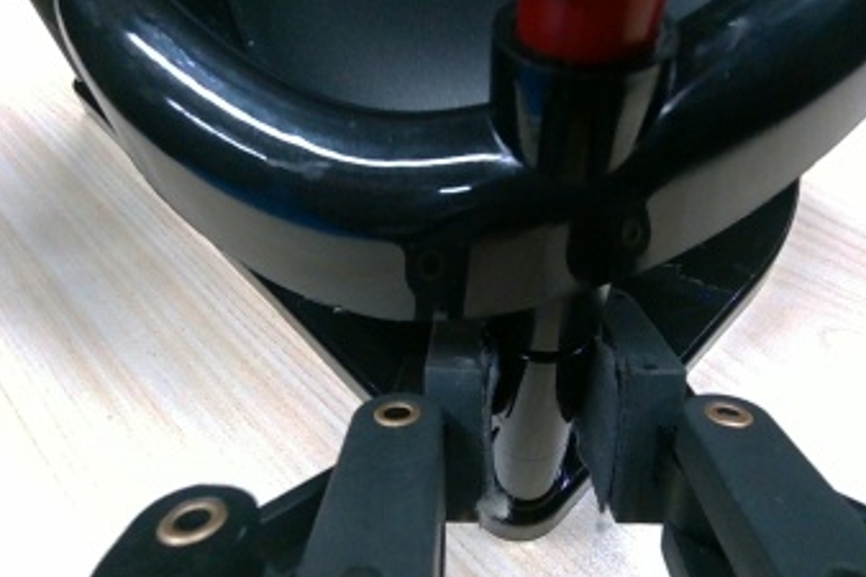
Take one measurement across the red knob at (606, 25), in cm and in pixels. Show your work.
True size ≈ 1.1 cm
Endpoints: (518, 25), (657, 25)
Size in the image = 657 − 518 = 139 px
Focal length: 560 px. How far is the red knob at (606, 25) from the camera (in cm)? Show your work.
Depth = focal length × true size ÷ size in the image = 560 × 1.1 ÷ 139 = 4.4 cm
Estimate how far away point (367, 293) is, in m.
0.061
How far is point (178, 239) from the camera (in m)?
0.197
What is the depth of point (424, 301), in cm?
6.0
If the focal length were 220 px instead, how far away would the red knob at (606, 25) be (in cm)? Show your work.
Depth = focal length × true size ÷ size in the image = 220 × 1.1 ÷ 139 = 1.7 cm
